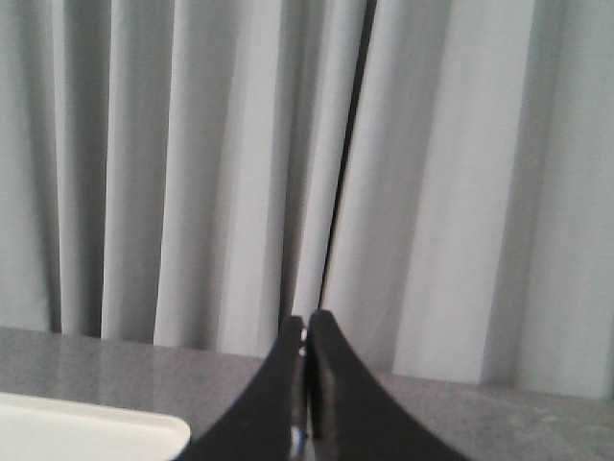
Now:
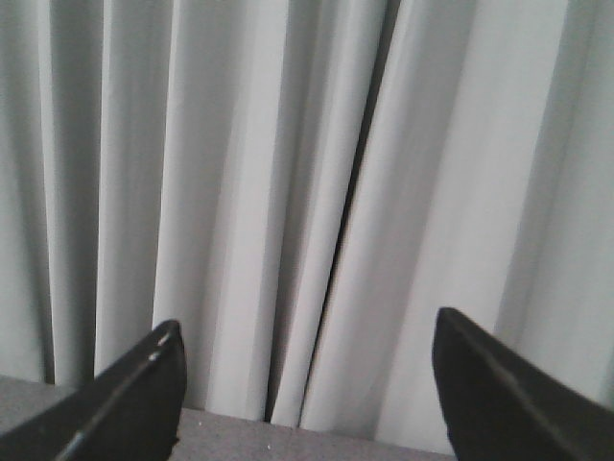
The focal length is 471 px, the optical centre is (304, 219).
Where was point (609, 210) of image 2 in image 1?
[603, 114]
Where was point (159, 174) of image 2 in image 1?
[167, 108]
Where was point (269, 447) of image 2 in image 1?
hidden
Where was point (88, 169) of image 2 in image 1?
[99, 108]
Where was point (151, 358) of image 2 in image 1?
on the gripper
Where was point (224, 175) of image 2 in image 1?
[230, 105]
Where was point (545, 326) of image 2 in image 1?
[552, 239]
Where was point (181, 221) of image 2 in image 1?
[189, 149]
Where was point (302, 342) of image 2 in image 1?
[311, 264]
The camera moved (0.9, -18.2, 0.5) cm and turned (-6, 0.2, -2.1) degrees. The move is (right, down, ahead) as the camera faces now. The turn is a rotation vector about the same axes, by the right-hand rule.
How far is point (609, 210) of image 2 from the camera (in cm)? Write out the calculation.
Match in image 1: (603, 114)
Lens distortion: small
With the camera's turn undone = (603, 114) rotated by (6, -0.2, 2.1) degrees = (614, 73)
Disparity in y = 73 - 210 = -137 px
Pixels from centre = 73 - 219 = -146 px
Depth = (focal length · move down - pixels from centre · move ahead) / disparity = (471 · (-18.2) - (-146) · 0.5) / (-137) = (-8572.2 - (-73)) / (-137) = -8499.2 / (-137) = 62.0 cm
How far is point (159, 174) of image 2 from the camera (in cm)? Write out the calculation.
Match in image 1: (167, 108)
Lens distortion: small
With the camera's turn undone = (167, 108) rotated by (6, -0.2, 2.1) degrees = (166, 49)
Disparity in y = 49 - 174 = -125 px
Pixels from centre = 49 - 219 = -170 px
Depth = (focal length · move down - pixels from centre · move ahead) / disparity = (471 · (-18.2) - (-170) · 0.5) / (-125) = (-8572.2 - (-85)) / (-125) = -8487.2 / (-125) = 67.9 cm
